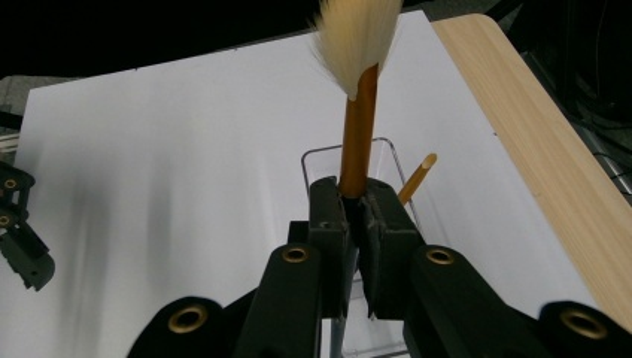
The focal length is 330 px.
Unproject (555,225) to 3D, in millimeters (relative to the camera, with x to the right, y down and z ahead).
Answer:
(237, 47, 318)

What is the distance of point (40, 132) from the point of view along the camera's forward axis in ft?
1.190

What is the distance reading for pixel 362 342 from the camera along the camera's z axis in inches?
9.92

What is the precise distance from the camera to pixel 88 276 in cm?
29.0

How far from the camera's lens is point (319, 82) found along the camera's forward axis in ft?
1.242

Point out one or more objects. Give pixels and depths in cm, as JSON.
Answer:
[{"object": "brush", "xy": [358, 124], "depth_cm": 8.7}]

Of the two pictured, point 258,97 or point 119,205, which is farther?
point 258,97

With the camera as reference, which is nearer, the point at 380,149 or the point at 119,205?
the point at 380,149

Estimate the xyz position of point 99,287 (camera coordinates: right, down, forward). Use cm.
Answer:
(-19.2, 9.6, 28.5)

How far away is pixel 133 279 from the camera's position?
28.6cm

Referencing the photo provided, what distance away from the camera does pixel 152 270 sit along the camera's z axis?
0.949 feet

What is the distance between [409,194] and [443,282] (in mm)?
136

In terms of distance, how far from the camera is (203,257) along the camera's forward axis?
0.292m

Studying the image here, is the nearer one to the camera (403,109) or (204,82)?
(403,109)

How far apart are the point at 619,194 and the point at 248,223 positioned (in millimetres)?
377

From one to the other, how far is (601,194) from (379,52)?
377 mm

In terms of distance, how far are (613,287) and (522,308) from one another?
10.4cm

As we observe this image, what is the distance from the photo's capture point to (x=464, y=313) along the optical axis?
0.053m
